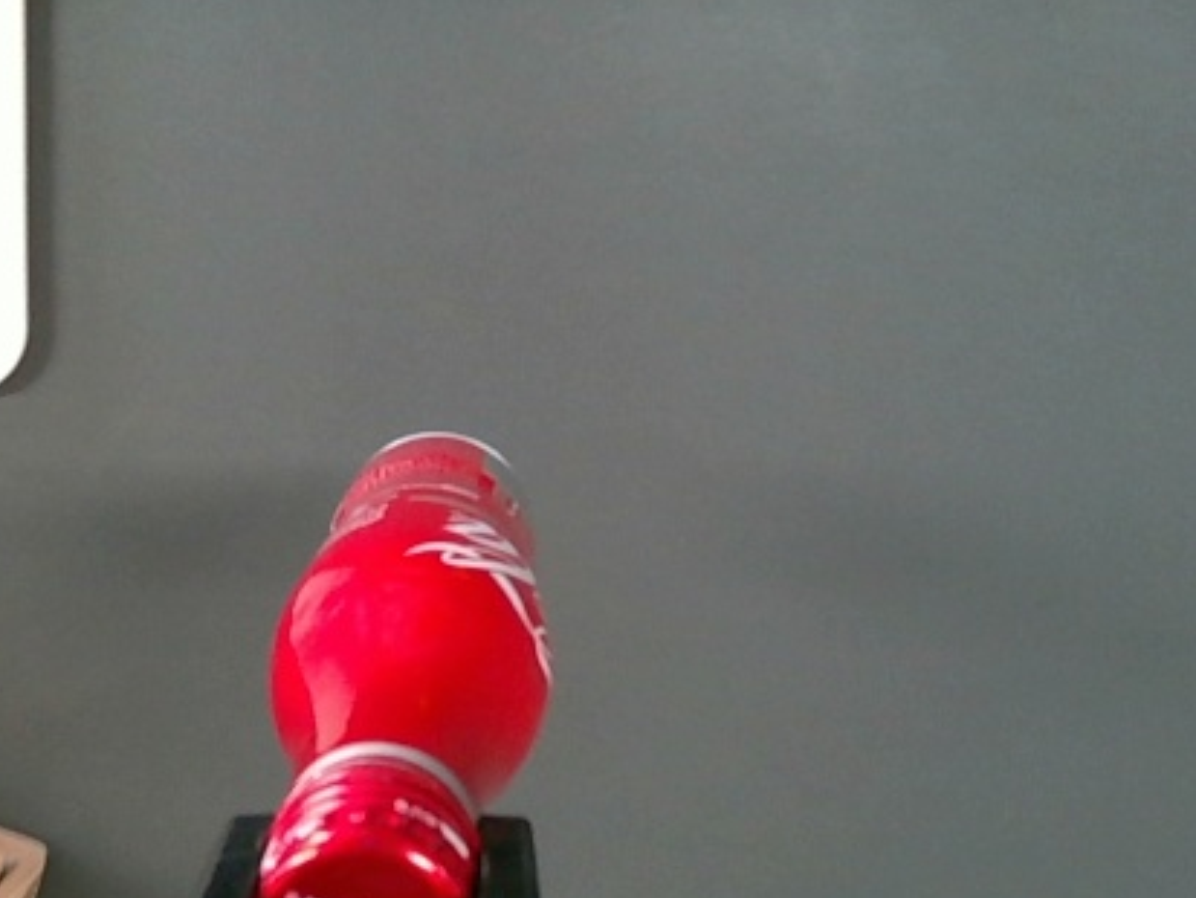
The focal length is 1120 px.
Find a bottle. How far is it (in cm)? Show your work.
Location: (409, 653)
Edge pixels: (269, 684), (520, 764)
Size in pixels = √((520 - 269)² + (764 - 684)²) = 263 px
Real size ≈ 4.2 cm
Depth = focal length × real size / size in pixels = 1120 × 4.2 / 263 = 17.9 cm
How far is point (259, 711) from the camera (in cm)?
55.2
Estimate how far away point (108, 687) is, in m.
0.553
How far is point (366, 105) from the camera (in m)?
0.485
